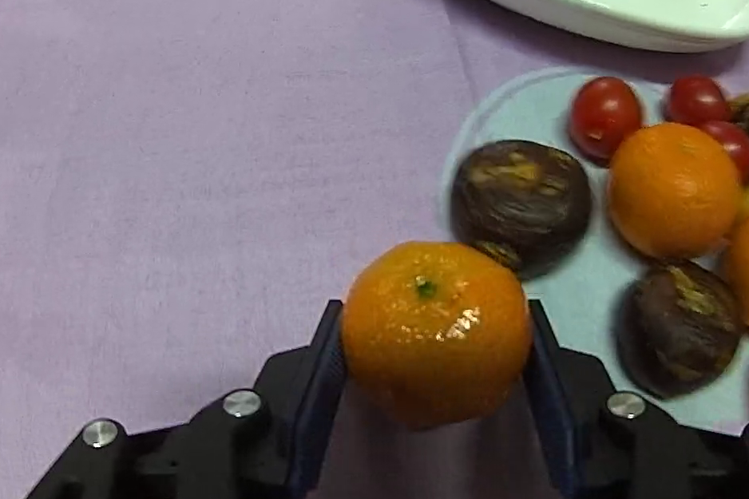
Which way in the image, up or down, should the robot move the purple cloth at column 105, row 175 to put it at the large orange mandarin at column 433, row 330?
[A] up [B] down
[B] down
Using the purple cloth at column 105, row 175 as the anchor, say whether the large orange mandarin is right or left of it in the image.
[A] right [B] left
[A] right
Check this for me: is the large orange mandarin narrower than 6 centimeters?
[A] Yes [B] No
[A] Yes
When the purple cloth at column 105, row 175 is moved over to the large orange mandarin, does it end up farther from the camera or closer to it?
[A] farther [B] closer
[B] closer
